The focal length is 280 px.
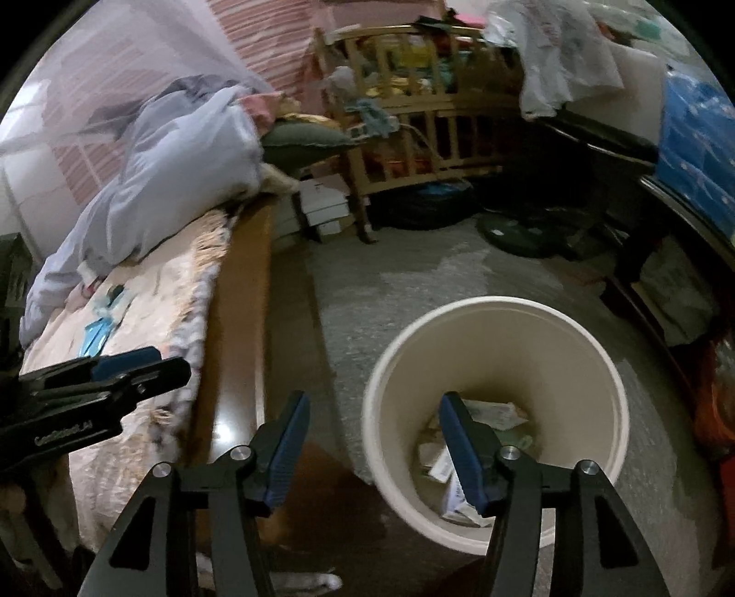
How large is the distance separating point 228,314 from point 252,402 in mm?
107

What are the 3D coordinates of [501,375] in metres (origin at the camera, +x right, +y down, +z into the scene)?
(0.184, 0.071, 0.360)

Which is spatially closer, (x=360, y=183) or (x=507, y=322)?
(x=507, y=322)

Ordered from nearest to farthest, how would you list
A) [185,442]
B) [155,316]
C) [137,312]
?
[185,442] → [155,316] → [137,312]

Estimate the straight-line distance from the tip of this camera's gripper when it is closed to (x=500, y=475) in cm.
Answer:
7.3

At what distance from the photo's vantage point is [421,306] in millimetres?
802

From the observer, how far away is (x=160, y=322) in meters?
0.26

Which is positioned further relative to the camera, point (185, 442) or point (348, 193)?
point (348, 193)

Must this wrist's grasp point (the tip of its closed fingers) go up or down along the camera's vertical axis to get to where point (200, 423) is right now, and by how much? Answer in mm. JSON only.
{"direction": "down", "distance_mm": 34}

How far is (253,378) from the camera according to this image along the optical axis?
0.19 meters

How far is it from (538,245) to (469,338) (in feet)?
2.46

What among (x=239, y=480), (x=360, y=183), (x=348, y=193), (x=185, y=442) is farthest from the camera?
(x=348, y=193)

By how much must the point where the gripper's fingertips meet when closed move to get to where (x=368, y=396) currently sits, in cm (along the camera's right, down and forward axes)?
(-0.2, 2.8, 12.2)

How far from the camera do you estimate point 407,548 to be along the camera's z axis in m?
0.40

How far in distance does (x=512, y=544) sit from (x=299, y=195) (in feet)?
4.05

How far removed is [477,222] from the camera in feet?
3.40

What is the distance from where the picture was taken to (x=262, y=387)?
0.602 feet

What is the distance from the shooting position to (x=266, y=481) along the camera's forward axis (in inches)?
2.59

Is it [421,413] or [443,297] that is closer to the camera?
[421,413]

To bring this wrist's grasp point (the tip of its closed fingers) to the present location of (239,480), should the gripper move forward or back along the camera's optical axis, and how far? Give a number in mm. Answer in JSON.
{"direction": "back", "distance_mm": 66}

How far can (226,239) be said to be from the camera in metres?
0.35

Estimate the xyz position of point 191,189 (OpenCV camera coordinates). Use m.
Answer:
(-0.264, -0.201, 0.325)

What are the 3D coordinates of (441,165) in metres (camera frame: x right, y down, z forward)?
(0.263, -0.579, 0.891)

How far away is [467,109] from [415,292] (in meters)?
0.69

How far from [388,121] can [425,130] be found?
151 mm

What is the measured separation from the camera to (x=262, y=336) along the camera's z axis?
219 millimetres

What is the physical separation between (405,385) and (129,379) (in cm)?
26.5
